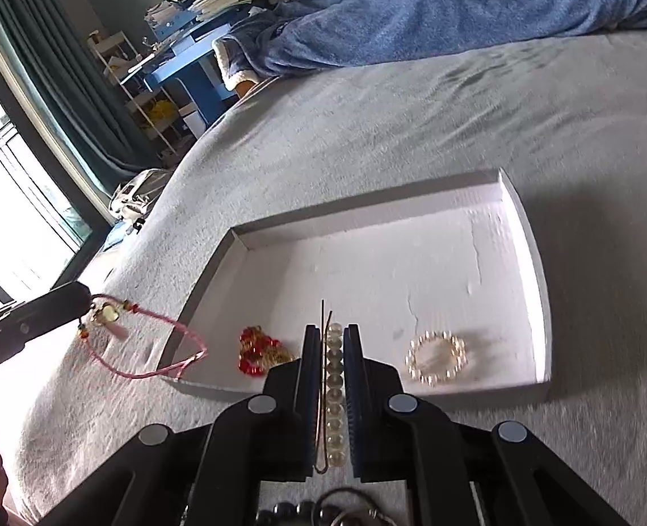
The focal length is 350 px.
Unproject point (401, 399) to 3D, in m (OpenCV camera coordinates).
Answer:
(0.019, 0.034, 0.081)

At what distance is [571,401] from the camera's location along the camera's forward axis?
0.499ft

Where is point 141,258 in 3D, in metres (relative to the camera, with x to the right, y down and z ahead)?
(-0.292, -0.005, 0.507)

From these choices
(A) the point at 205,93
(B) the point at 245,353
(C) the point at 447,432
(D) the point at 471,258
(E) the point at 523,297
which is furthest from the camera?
(A) the point at 205,93

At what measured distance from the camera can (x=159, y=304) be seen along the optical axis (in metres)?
0.41

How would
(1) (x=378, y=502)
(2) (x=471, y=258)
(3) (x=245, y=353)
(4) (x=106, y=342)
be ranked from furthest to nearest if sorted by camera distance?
(4) (x=106, y=342) → (3) (x=245, y=353) → (2) (x=471, y=258) → (1) (x=378, y=502)

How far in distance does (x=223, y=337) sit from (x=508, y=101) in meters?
0.47

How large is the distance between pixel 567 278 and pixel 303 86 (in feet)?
2.79

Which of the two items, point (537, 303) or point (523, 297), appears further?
point (523, 297)

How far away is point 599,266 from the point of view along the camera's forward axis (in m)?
0.20

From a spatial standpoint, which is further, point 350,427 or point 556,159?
point 556,159

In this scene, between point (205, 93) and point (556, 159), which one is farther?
point (205, 93)

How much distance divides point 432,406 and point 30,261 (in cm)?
224.5

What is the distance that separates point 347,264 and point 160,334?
231 millimetres

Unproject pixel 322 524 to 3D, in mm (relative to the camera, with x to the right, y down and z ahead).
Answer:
(-1, 154, 164)

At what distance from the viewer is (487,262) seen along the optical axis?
0.25 meters

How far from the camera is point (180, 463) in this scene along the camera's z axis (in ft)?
0.21

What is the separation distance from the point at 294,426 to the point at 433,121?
0.47m

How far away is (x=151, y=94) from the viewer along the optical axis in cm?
186.9

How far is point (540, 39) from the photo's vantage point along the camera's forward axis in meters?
0.56

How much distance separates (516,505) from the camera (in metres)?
0.05

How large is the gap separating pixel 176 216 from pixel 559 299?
567mm

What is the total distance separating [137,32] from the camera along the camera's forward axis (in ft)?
5.29
